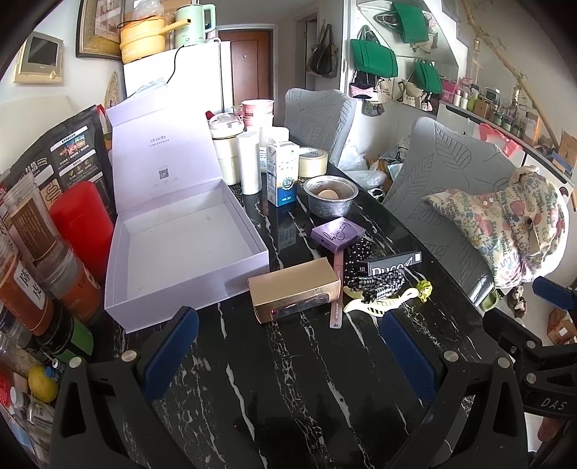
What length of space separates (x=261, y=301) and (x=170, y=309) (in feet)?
0.39

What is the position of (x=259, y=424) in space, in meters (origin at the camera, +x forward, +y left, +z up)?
(0.166, 0.028, -0.180)

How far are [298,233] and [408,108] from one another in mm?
2262

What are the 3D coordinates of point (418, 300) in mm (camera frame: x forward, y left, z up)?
(273, -191, -82)

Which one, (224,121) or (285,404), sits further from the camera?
(224,121)

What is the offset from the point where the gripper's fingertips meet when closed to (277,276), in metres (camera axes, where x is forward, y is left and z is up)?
(0.127, 0.012, -0.003)

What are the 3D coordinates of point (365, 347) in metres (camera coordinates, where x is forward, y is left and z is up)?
(0.229, -0.092, -0.122)

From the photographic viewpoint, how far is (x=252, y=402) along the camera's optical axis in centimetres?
18.4

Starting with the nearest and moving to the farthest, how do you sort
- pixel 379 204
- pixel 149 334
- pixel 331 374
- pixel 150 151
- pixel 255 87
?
pixel 331 374 < pixel 149 334 < pixel 150 151 < pixel 379 204 < pixel 255 87

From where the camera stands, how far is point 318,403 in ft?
0.60

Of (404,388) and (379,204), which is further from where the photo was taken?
(379,204)

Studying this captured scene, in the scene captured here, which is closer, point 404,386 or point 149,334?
point 404,386

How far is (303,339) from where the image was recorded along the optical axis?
0.789 feet

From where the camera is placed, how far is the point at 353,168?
6.488 ft

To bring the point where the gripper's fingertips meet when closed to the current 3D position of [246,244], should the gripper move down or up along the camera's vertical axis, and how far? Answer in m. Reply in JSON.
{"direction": "up", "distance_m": 0.034}

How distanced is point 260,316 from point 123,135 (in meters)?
0.47

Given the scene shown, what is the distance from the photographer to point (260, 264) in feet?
0.89

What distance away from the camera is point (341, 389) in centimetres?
19.4

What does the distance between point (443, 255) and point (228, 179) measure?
0.54 metres

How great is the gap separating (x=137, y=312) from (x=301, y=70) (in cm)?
335.7

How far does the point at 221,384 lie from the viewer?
19.6cm

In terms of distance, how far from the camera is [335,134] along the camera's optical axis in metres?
0.60

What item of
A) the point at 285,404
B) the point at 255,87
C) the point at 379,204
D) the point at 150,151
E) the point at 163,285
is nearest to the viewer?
the point at 285,404

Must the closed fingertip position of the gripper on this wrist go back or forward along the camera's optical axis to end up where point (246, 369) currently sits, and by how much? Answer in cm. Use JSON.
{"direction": "forward", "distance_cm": 8.1}

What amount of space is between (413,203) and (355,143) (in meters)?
1.77

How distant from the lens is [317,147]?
712 mm

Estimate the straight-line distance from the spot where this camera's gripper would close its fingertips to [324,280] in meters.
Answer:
0.12
